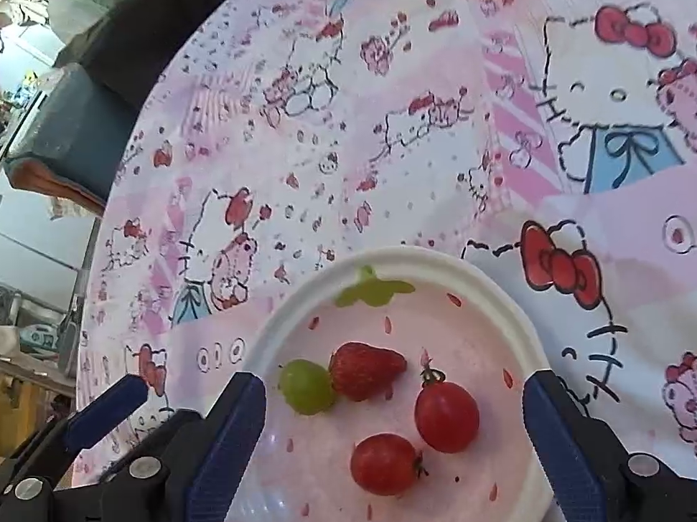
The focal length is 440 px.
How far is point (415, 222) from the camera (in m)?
0.245
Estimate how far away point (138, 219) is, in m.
0.413
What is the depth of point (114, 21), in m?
0.532
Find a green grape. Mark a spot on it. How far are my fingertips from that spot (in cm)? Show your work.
Where the fingertips would meet: at (397, 385), depth ≈ 12.9 cm
Green grape: at (306, 386), depth ≈ 23.8 cm
Forward = object depth − fingertip depth = 23.8 − 12.9 = 10.9 cm
Right of the fingertips ≈ -5.0 cm
Down from the fingertips ≈ 3.2 cm
Total distance = √(forward² + right² + down²) = √(10.9² + (-5.0)² + 3.2²) = 12.4 cm
